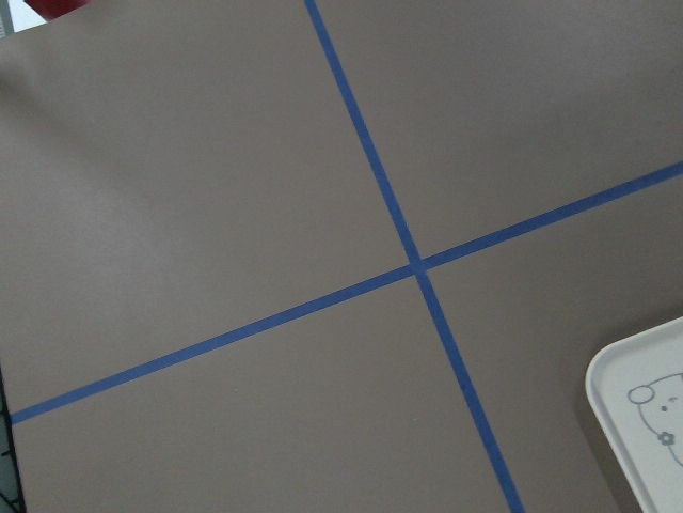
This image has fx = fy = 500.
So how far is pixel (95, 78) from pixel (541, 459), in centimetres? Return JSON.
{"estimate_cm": 54.5}
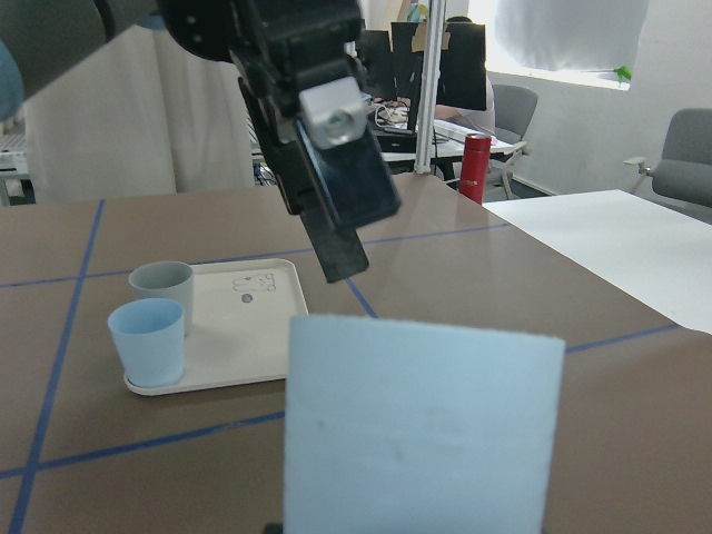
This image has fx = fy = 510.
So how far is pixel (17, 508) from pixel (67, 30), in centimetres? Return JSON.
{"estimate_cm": 38.8}
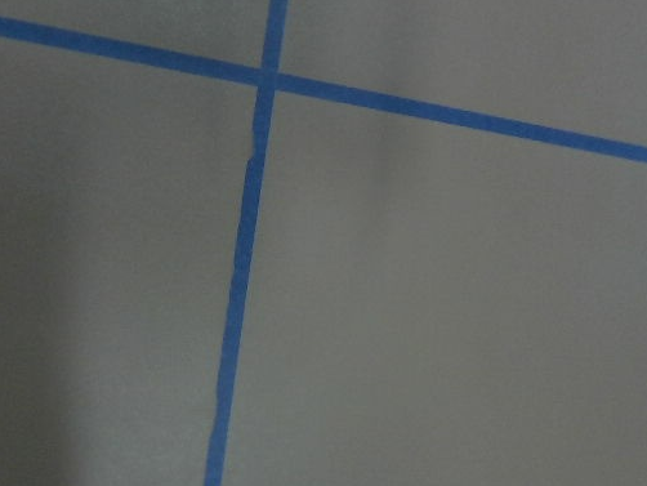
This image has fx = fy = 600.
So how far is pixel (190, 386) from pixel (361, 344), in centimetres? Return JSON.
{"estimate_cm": 10.1}
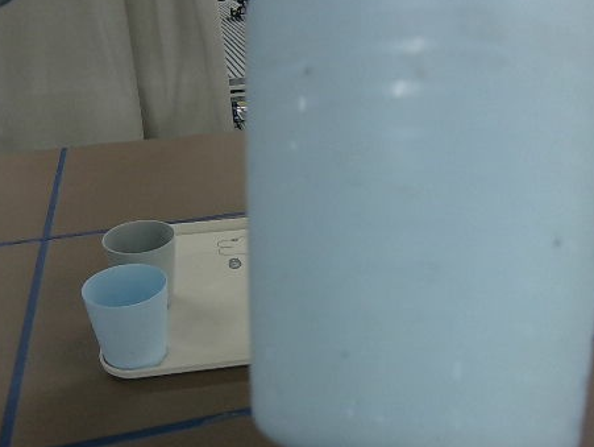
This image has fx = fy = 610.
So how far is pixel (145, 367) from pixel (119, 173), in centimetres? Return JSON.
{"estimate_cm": 55.5}
